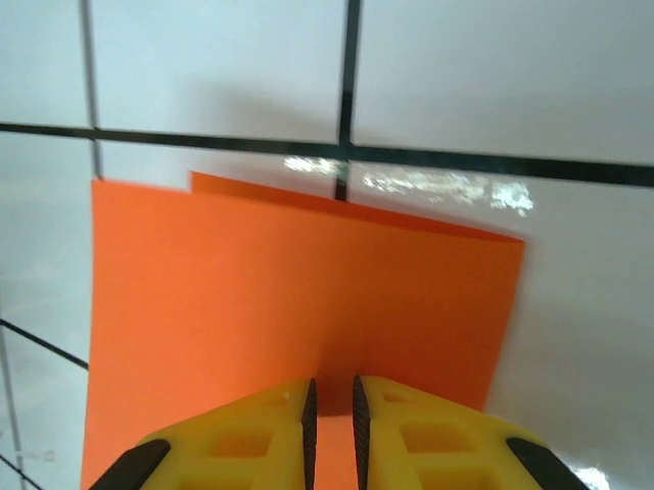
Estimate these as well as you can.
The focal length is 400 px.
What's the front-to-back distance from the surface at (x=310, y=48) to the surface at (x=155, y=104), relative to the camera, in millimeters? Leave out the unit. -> 29
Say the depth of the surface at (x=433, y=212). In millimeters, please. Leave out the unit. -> 90
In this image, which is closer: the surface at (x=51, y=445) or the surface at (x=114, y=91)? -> surface at (x=114, y=91)
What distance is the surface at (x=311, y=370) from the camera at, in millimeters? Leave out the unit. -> 99
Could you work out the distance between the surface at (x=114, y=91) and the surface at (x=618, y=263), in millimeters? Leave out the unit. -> 149
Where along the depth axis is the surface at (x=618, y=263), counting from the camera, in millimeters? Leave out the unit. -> 75
